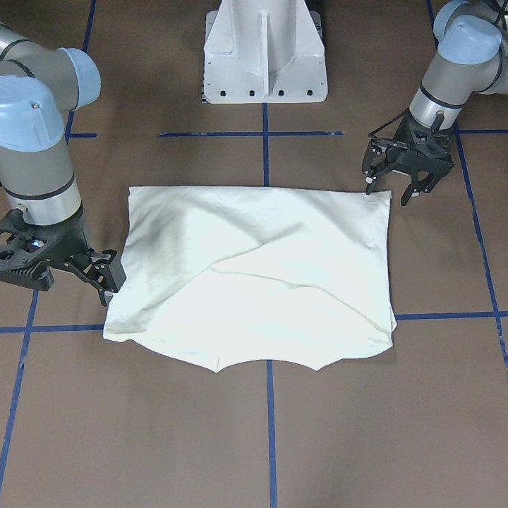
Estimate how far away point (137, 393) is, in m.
0.778
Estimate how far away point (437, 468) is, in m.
0.749
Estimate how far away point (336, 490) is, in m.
0.725
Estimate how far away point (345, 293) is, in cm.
85.0
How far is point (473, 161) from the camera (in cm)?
99.9
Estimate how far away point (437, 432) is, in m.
0.772
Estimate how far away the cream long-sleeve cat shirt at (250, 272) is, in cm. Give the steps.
Edge pixels: (250, 185), (250, 360)
Real span ≈ 32.3 cm
Apparent span = 360 - 185 = 175 px
Focal length ≈ 490 px
Distance = focal length * real span / apparent span = 490 * 32.3 / 175 = 90.4 cm
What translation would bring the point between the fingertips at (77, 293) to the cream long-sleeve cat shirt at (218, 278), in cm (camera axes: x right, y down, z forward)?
18.7, -1.7, 11.7
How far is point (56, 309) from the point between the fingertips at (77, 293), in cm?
14.1
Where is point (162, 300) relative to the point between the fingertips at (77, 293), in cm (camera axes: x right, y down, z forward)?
9.4, 2.0, 11.0
